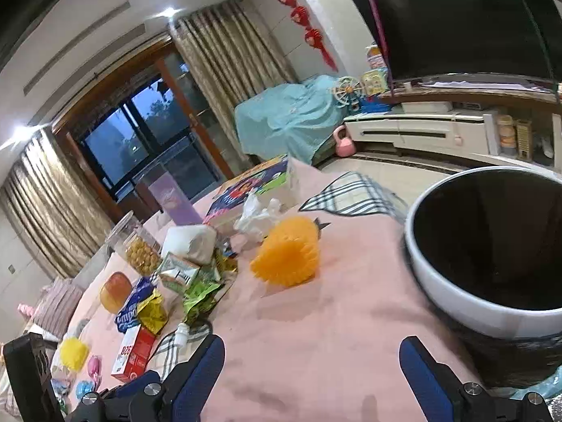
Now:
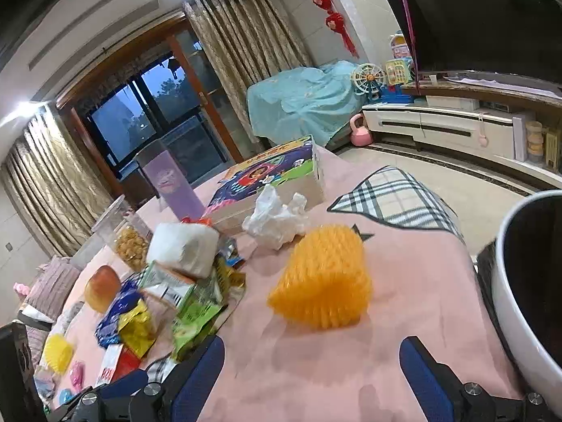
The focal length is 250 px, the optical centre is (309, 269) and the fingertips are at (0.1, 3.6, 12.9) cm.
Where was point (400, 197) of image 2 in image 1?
[353, 194]
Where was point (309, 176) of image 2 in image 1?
[283, 186]
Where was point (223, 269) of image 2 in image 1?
[220, 258]
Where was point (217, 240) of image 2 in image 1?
[215, 237]
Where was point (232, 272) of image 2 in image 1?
[227, 259]
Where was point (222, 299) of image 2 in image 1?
[220, 279]
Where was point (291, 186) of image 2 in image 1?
[270, 194]
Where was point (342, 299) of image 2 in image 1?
[298, 261]
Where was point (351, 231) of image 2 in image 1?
[311, 221]
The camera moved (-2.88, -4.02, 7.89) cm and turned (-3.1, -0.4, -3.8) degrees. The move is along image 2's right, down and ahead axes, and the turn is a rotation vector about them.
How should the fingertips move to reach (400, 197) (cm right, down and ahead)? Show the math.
In image 1: (353, 194)
Lens distortion: too large to triangulate
Depth ≈ 25.5 cm
Right of the camera ≈ 10.0 cm
Down from the camera ≈ -7.9 cm
Offset = (right, down, depth) − fingertips = (10.0, -7.9, 25.5) − (0.1, 3.6, 12.9) = (9.9, -11.5, 12.6) cm
Between the fingers? no
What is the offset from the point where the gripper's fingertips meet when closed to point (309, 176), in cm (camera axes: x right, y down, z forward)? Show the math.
In image 1: (283, 186)
Lens distortion: small
With the camera's turn undone = (283, 186) rotated by (3.1, 0.4, 3.8) degrees = (290, 169)
Parallax in x = 290 − 309 = -19 px
Pixels from centre = 290 − 309 = -19 px
Depth = (focal length × move right − pixels from centre × move ahead) / parallax = (250 × (-2.88) − (-19) × 7.89) / (-19) = (-720 − (-149.91)) / (-19) = -570.09 / (-19) = 30.0 cm
Right of the camera ≈ -0.1 cm
Down from the camera ≈ -11.7 cm
Offset = (right, down, depth) − fingertips = (-0.1, -11.7, 30.0) − (0.1, 3.6, 12.9) = (-0.2, -15.3, 17.1) cm
Between the fingers? no
